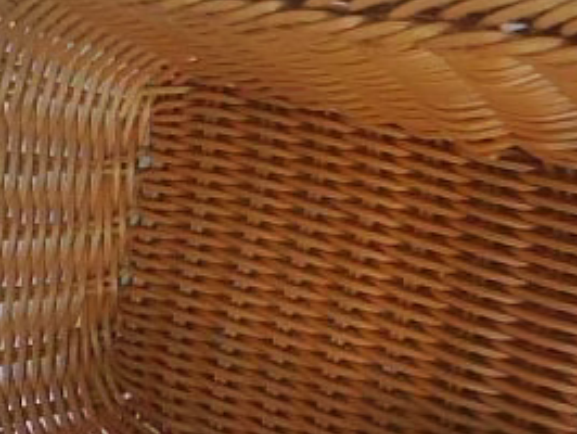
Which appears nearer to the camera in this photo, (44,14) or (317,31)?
(317,31)

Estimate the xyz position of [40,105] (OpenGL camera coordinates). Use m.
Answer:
(-0.079, 0.036, -0.364)

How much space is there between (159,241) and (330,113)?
0.267ft

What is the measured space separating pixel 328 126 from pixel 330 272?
4.5 cm

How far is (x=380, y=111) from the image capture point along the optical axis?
313mm

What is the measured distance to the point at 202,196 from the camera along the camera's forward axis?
14.63 inches

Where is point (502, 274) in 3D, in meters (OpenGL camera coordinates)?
(0.059, -0.016, -0.305)

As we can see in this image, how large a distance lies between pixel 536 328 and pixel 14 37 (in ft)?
0.590

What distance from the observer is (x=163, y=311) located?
0.380 meters

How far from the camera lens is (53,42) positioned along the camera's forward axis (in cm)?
35.2

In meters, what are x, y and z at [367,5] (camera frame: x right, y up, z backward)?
(0.017, 0.046, -0.244)

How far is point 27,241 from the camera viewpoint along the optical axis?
0.371m

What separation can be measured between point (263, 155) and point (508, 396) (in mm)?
111

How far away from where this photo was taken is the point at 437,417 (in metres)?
0.317

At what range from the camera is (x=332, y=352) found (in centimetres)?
33.9

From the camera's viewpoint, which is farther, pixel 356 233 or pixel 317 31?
pixel 356 233

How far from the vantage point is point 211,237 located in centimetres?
36.9

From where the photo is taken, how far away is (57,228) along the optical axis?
37.7 centimetres

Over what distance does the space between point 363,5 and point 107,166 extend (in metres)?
0.162

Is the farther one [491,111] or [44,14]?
[44,14]

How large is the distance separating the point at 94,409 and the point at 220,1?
0.177 meters
